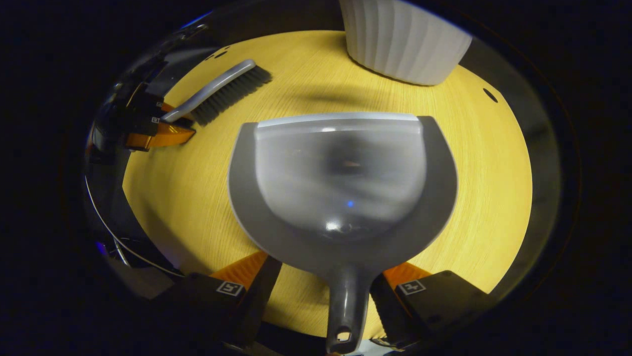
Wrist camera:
Along the camera's viewing axis, the spot at [354, 241] is 5.2 inches out.
Looking through the camera, the spot at [315, 167] is about 6.1 inches away.
The spot at [432, 154] appears at a camera distance of 5.1 inches.
The depth of the spot at [193, 200] is 7.2 inches.
